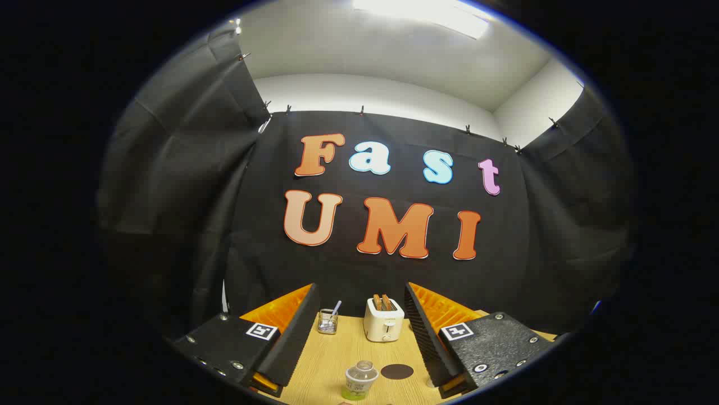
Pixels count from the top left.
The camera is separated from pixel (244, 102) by 716 mm.
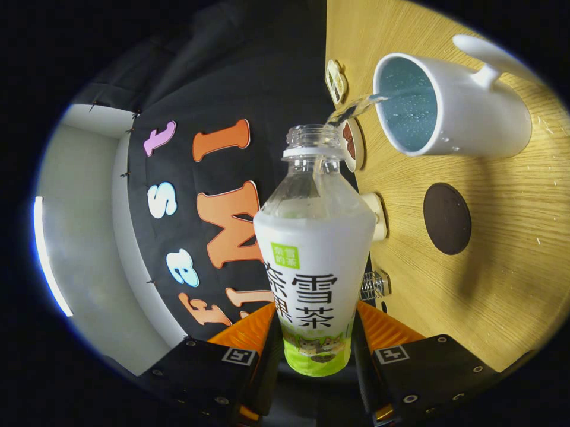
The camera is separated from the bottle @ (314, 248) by 73 mm.
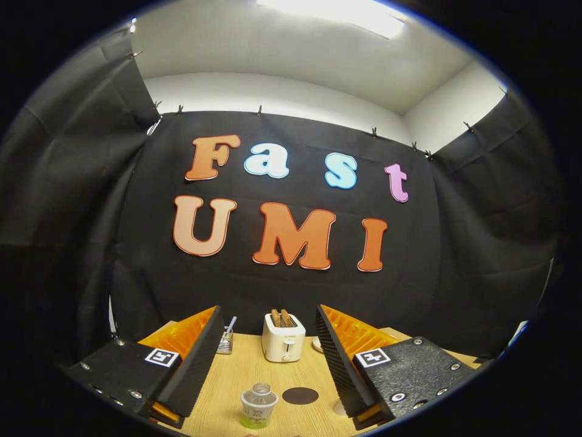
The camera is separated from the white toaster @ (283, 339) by 489 mm.
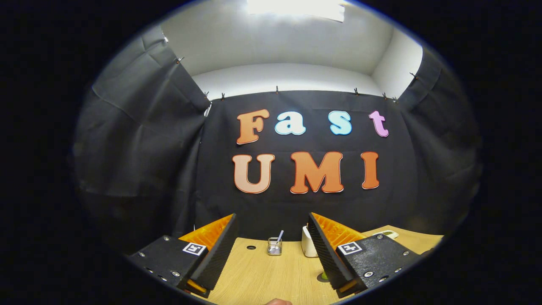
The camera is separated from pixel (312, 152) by 880 mm.
